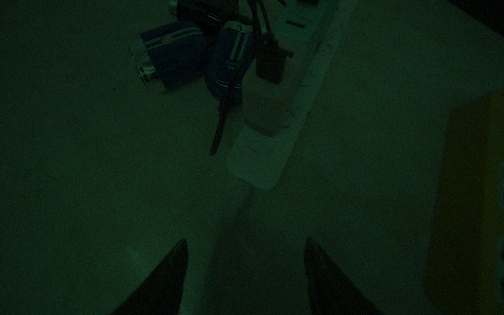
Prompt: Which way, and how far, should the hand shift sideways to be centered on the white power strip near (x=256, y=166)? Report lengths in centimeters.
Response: 0.6 centimetres to the right

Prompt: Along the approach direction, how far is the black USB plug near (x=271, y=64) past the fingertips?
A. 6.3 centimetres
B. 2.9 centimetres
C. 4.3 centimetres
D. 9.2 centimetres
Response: B

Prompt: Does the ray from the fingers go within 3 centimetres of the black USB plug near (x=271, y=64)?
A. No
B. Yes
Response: A

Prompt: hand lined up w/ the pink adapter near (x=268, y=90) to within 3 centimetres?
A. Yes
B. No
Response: B

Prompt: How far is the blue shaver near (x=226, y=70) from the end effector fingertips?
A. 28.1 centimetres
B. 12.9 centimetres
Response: B

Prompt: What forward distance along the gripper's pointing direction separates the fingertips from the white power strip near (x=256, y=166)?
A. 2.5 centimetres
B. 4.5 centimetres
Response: B

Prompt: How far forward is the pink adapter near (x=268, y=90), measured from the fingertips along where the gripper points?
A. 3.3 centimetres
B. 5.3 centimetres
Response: A

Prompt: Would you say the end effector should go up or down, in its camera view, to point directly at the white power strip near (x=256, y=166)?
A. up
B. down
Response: A

